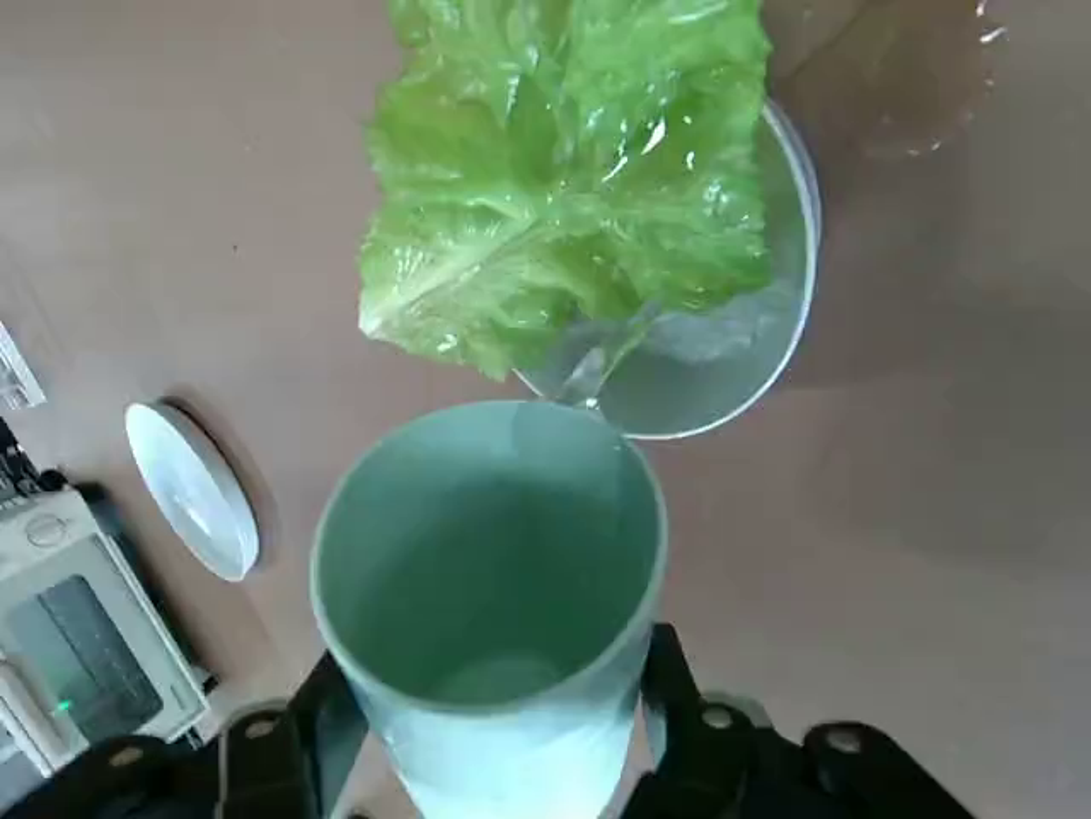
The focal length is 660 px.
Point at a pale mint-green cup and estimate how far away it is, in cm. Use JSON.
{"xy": [495, 582], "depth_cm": 16.7}
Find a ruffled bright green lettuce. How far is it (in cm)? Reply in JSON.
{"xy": [570, 171], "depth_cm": 18.1}
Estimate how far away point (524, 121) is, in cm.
18.1
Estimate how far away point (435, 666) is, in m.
0.168
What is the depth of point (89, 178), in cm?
48.5
